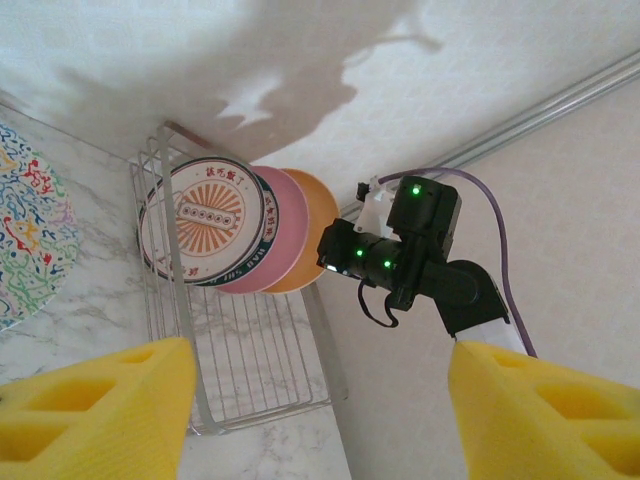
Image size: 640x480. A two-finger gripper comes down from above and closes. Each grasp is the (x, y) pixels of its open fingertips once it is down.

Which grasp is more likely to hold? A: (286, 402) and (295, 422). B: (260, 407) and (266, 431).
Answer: A

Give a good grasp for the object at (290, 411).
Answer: [[290, 400], [295, 422]]

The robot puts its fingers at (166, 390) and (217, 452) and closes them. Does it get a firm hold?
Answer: Yes

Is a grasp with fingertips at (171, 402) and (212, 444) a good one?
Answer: Yes

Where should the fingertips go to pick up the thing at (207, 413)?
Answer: [[188, 375], [193, 462]]

